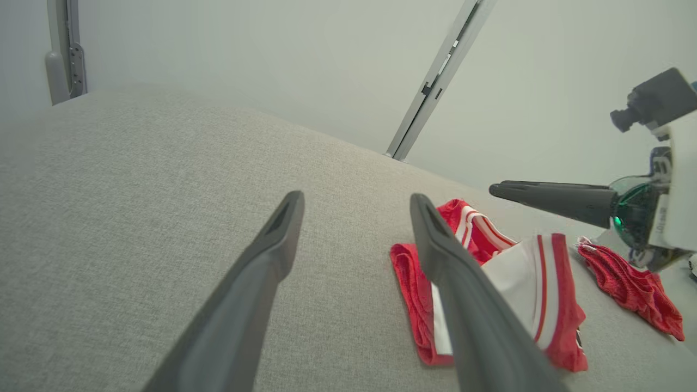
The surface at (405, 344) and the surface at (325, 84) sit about 73.4 cm from each other.
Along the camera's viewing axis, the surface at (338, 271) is 25.8 cm out.
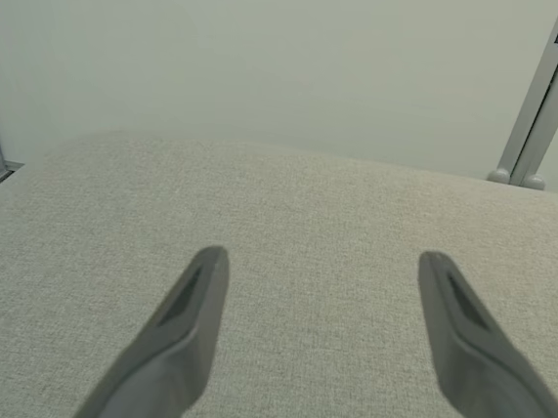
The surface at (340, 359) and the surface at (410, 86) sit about 63.8 cm from each other.
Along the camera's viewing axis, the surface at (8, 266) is 32.9 cm out.
